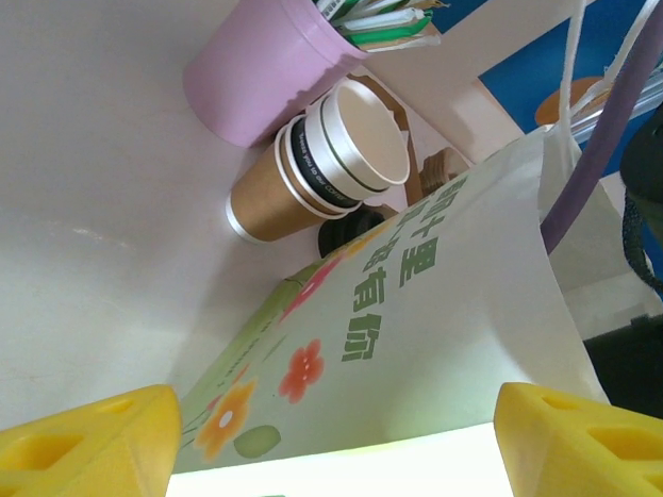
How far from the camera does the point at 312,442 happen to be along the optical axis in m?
0.143

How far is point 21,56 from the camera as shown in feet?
0.964

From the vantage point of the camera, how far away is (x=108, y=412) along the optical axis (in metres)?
0.078

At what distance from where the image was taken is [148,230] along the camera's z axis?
1.043 feet

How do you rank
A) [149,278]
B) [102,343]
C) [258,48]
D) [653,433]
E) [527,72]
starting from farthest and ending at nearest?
[527,72] > [258,48] > [149,278] > [102,343] > [653,433]

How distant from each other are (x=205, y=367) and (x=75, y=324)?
95 mm

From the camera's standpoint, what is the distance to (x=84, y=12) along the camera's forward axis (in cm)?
34.5

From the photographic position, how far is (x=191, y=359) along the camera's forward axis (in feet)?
1.005

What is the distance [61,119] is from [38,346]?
16.2 cm

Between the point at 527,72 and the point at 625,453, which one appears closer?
the point at 625,453

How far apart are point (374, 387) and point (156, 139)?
302 millimetres

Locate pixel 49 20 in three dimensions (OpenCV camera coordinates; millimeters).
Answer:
(-217, -176, 319)

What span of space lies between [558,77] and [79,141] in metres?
0.819

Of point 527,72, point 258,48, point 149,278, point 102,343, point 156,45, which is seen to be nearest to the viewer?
point 102,343

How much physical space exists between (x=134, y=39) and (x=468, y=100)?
648mm

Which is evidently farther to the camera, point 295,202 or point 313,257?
point 313,257

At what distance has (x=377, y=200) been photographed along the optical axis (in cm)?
52.3

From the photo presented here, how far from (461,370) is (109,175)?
0.958 feet

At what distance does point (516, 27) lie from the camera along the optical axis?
68.7 cm

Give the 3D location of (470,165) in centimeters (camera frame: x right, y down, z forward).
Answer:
(32.5, -19.3, 97.4)

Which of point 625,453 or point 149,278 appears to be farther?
point 149,278

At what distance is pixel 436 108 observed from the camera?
0.840 m

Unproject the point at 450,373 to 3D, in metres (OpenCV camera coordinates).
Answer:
(0.036, 0.037, 0.125)
